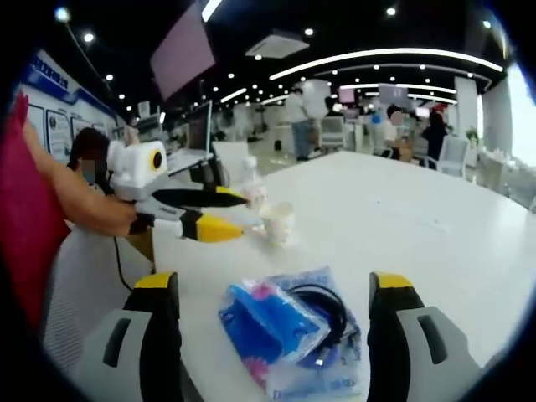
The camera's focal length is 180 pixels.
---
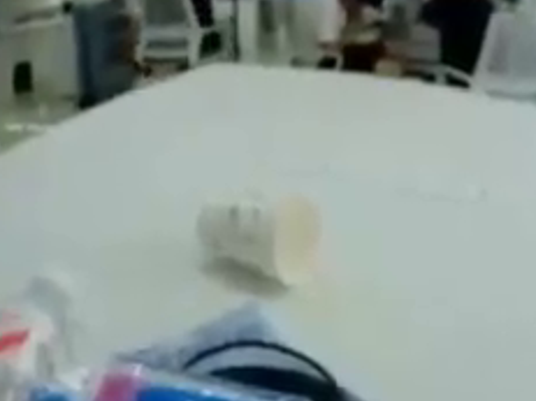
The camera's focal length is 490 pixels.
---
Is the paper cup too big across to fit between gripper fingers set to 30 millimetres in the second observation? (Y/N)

Y

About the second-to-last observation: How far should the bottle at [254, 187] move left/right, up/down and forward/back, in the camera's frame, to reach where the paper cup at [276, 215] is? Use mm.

49 millimetres right, 58 millimetres down, 32 millimetres back

